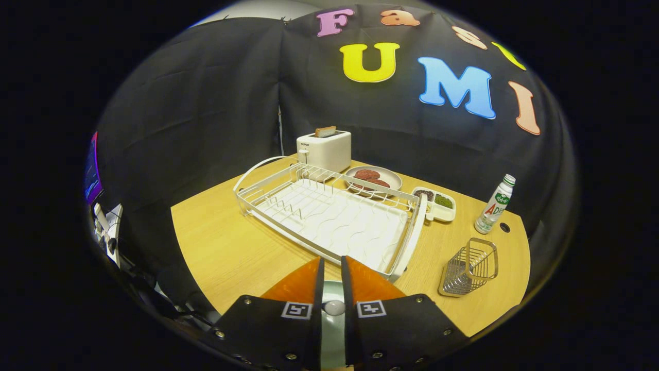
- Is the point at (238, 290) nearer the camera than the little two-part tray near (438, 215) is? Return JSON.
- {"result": true}
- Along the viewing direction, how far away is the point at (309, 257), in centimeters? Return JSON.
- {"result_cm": 29.3}
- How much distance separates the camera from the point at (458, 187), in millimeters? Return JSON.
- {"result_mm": 616}
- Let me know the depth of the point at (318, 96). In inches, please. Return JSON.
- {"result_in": 30.2}
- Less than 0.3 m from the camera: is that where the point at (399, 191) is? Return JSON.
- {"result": false}
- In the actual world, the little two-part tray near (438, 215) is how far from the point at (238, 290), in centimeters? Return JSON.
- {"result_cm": 50.8}
